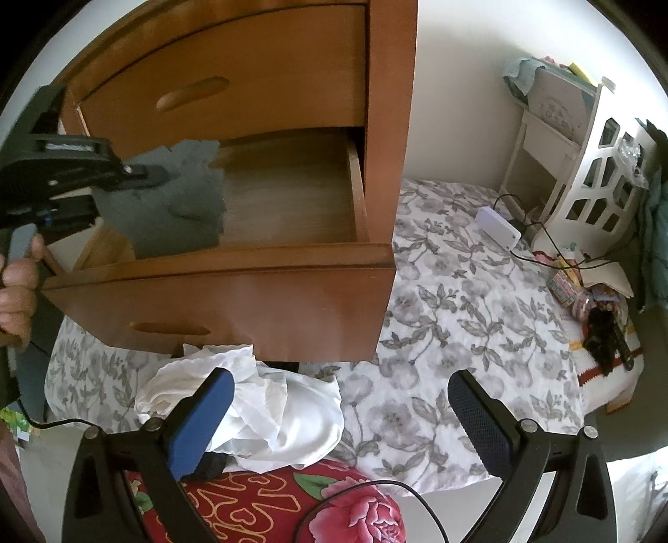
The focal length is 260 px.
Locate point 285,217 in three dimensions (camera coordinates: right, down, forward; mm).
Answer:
(-65, -94, 303)

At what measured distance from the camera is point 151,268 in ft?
0.449

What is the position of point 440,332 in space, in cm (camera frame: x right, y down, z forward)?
(16.7, 6.3, 39.2)

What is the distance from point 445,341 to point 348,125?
1.112ft

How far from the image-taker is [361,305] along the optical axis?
160mm

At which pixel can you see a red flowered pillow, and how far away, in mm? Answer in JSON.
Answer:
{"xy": [292, 501], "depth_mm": 167}

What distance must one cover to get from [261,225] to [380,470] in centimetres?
35.3

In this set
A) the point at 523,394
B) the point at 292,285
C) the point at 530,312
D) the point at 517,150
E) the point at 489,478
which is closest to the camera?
the point at 292,285

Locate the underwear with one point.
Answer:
(175,201)

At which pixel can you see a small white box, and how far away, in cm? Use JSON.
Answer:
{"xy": [499, 228], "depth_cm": 48.0}

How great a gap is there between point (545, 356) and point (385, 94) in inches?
19.12

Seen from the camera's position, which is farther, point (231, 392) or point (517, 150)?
point (517, 150)

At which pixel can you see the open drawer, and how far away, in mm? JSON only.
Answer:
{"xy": [292, 201], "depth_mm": 321}

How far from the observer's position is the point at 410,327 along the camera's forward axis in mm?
399

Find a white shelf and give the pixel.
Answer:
[597, 184]

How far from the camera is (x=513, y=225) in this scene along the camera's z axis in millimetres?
492

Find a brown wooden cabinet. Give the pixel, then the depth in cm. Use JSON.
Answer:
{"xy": [393, 125], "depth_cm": 22.8}

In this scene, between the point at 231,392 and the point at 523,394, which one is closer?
the point at 231,392

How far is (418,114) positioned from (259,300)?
623 millimetres

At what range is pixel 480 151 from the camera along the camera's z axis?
22.14 inches

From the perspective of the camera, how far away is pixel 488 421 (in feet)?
0.232

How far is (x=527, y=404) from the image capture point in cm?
30.8

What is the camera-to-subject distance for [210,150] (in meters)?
0.161
